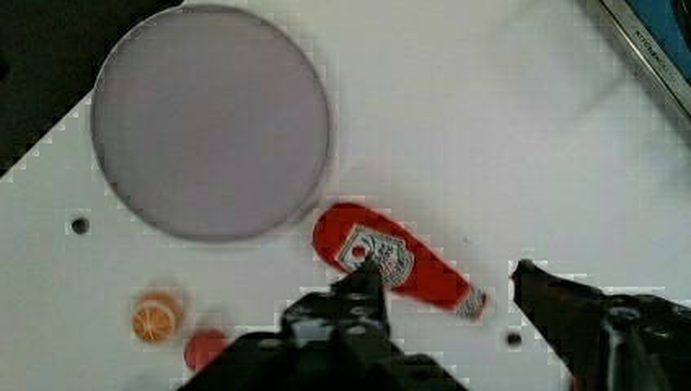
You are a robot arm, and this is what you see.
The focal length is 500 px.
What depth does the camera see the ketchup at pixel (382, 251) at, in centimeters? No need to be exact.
51 cm
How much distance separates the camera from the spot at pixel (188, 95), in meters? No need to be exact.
0.49 m
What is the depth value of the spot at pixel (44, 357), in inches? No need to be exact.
21 in
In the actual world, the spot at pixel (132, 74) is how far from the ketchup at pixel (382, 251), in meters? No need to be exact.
0.30 m
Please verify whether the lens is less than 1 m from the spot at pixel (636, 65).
yes
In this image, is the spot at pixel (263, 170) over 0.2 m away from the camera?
yes
